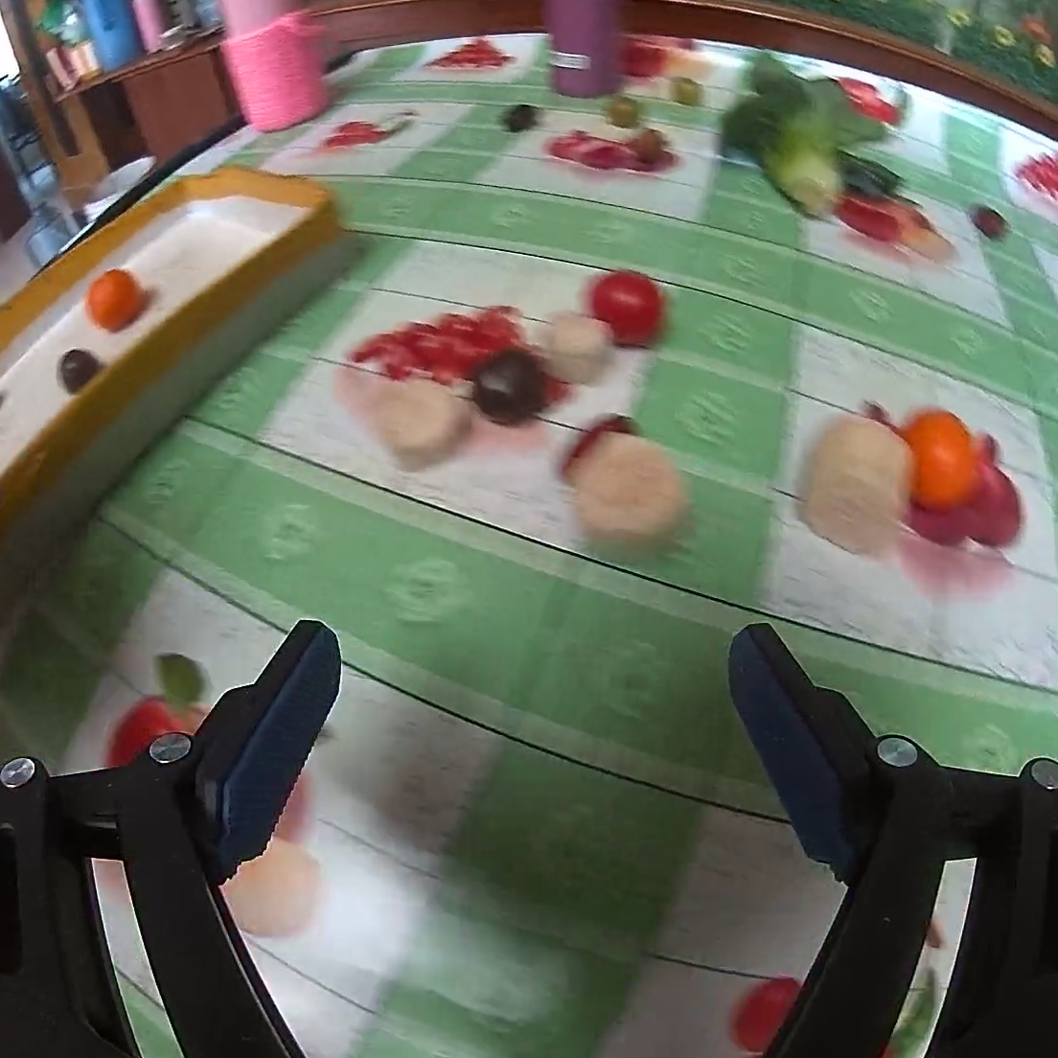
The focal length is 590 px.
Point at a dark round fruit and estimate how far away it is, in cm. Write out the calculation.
Position in the image: (509, 381)
Edges: (508, 349), (508, 424)
Size in the image = 424 − 349 = 75 px
Real size ≈ 2.6 cm
Depth = focal length × real size ÷ size in the image = 590 × 2.6 ÷ 75 = 20.5 cm
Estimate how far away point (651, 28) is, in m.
0.90
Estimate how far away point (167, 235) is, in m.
0.33
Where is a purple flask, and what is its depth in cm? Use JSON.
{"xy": [583, 13], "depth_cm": 35.2}
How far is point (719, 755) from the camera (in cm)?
14.4
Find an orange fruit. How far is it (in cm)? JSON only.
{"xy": [945, 464], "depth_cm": 16.2}
